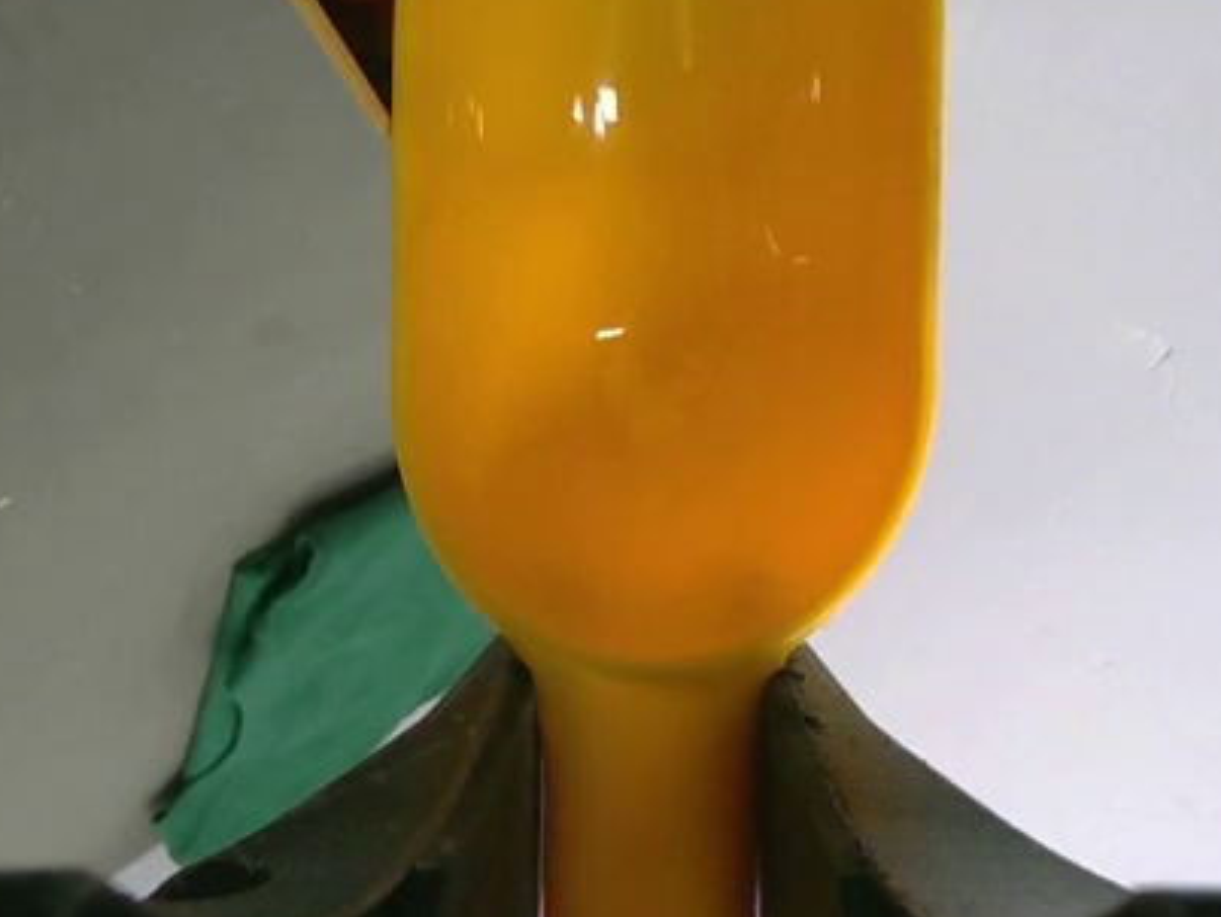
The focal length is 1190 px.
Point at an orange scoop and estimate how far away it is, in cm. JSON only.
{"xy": [666, 44], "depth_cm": 10.3}
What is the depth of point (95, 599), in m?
0.348
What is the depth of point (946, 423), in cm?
56.6
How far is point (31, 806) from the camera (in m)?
0.426
